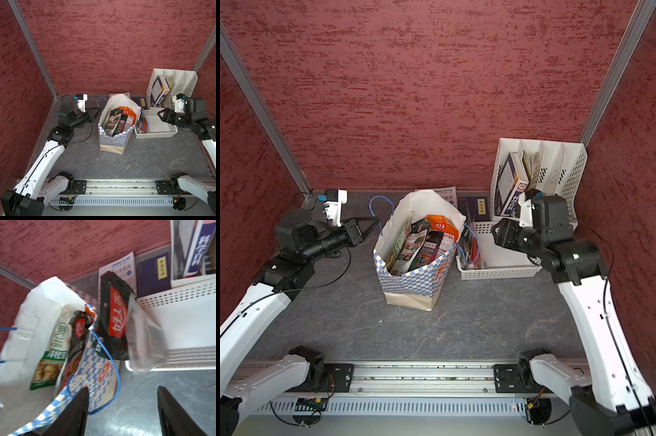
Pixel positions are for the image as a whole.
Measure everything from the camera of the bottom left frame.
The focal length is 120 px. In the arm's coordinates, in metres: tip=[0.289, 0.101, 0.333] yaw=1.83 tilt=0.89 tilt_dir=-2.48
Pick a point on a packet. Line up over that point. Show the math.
Packet: pixel (114, 317)
Where the gripper would land: (167, 377)
Gap right in the image ~ -0.064 m
Gap up in the image ~ 0.111 m
Image right, in the arm's axes = (cos(yaw), sin(yaw)) = (cos(1.83), sin(1.83)) = (-0.256, 0.967)
Image up, in the arm's axes = (-sin(yaw), cos(yaw)) = (-0.967, -0.256)
Move = gap right * image right + gap up * image up = -0.064 * (-0.256, 0.967) + 0.111 * (-0.967, -0.256) = (-0.091, -0.090) m
Target = tip + move = (0.289, 0.101) + (-0.091, -0.090) = (0.198, 0.011) m
Length of the move = sqrt((-0.091)**2 + (-0.090)**2) = 0.128 m
Lined up to begin with (within 0.02 m)? 0.128 >= 0.02, so no
